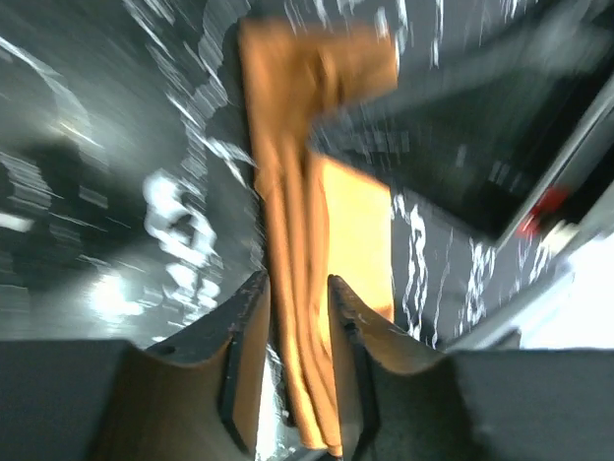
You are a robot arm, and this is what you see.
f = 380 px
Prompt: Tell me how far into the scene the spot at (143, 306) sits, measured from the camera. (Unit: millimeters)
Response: Roughly 173 millimeters.

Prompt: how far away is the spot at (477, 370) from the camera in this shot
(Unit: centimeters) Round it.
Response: That's 3 centimeters.

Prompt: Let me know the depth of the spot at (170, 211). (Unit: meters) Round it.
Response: I'd estimate 0.17 meters.

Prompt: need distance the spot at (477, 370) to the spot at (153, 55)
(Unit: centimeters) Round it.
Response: Approximately 16 centimeters.

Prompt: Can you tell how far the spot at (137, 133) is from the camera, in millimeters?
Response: Somewhere near 154 millimeters.

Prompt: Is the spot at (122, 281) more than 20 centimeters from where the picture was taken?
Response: no

